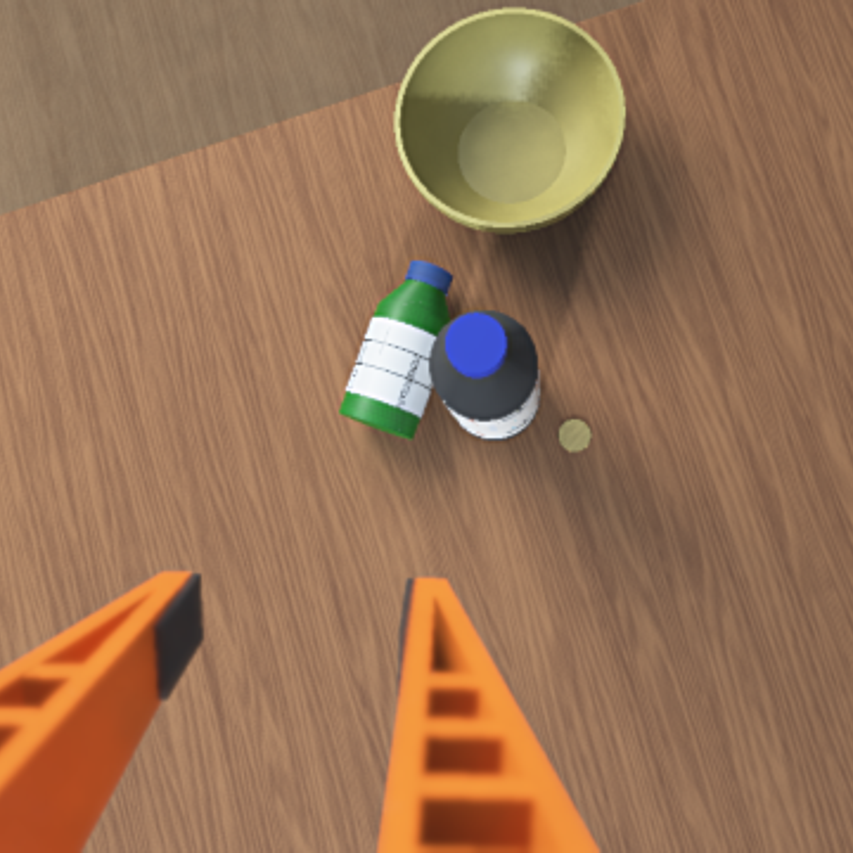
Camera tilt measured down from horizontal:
80°
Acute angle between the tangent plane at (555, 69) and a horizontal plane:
51°
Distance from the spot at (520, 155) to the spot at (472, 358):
9.5 inches
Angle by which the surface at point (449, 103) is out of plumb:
45°
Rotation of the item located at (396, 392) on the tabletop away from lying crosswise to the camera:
70°
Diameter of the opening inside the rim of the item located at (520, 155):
5.5 inches
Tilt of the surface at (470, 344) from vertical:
90°
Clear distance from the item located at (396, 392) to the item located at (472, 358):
0.4 inches
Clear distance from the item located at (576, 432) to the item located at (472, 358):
0.7 inches
